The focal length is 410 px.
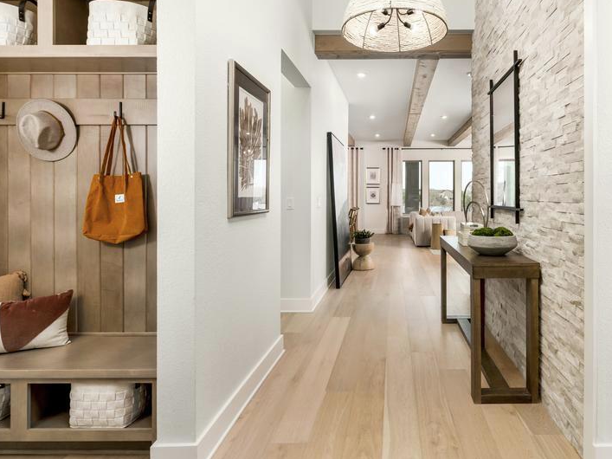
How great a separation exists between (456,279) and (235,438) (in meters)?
3.90

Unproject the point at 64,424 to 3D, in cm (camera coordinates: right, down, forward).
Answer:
(-99, 81, 200)

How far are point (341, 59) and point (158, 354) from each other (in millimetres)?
3607

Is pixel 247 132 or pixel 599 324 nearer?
pixel 599 324

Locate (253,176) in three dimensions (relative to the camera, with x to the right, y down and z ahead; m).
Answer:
(-0.28, -0.31, 2.38)

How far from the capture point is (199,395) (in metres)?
1.82

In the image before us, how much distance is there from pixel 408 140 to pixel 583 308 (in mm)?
8668

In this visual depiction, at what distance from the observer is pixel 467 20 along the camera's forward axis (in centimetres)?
359

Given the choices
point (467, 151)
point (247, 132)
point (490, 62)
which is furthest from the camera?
point (467, 151)

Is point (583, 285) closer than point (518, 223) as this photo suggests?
Yes

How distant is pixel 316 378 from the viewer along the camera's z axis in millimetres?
2623

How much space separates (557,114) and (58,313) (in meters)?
2.56

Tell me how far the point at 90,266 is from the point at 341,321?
6.95ft

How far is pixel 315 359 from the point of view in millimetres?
2918

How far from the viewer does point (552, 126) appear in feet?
6.06

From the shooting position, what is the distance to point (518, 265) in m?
2.09

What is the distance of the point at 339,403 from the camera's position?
7.46 ft

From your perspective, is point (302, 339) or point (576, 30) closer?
point (576, 30)

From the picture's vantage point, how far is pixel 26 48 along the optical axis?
1.96m

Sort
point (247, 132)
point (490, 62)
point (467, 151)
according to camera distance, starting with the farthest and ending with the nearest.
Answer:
point (467, 151)
point (490, 62)
point (247, 132)

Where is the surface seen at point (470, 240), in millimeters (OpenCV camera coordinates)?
(1004, 63, 2366)

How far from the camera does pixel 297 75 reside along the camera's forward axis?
3.61 meters

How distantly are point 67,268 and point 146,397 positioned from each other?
2.59 ft
